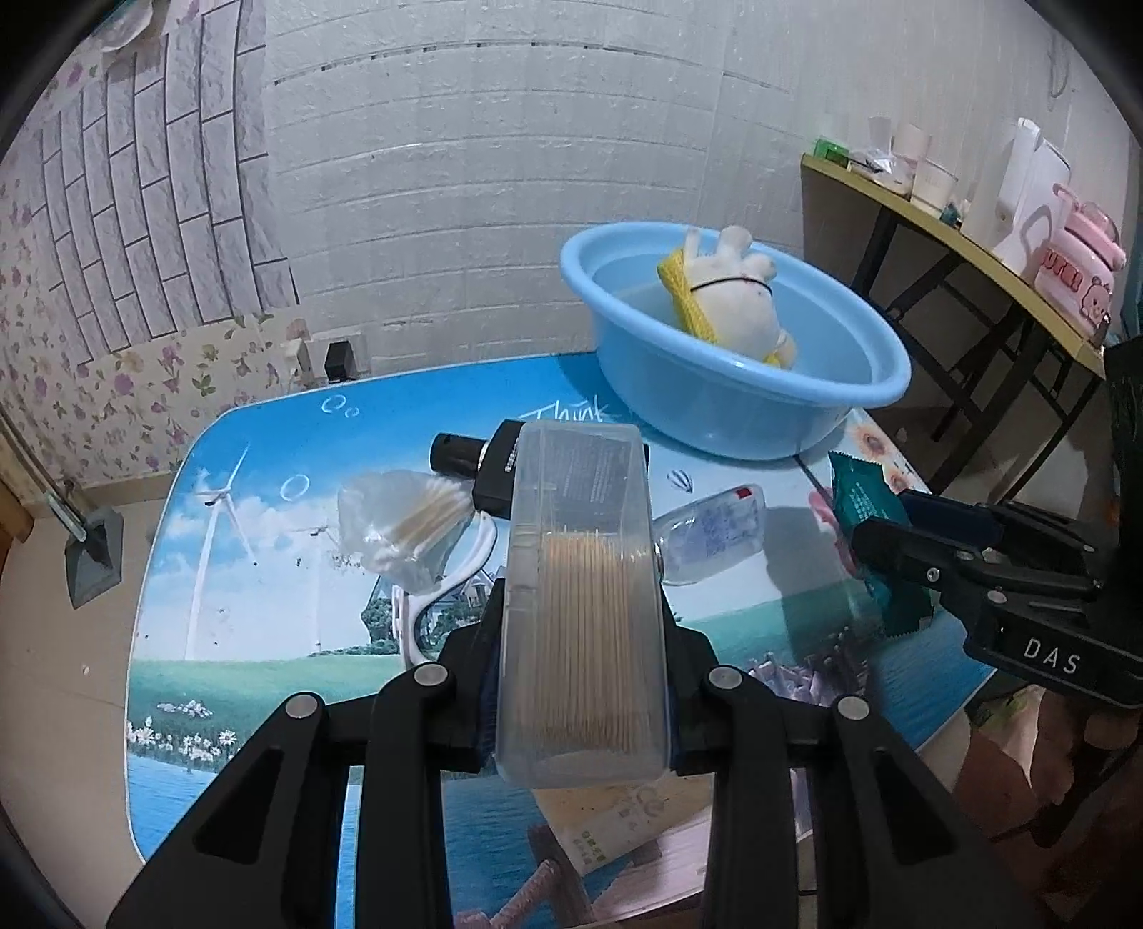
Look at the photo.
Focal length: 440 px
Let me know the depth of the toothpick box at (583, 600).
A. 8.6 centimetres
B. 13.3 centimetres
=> A. 8.6 centimetres
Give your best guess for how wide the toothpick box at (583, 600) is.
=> 3.2 centimetres
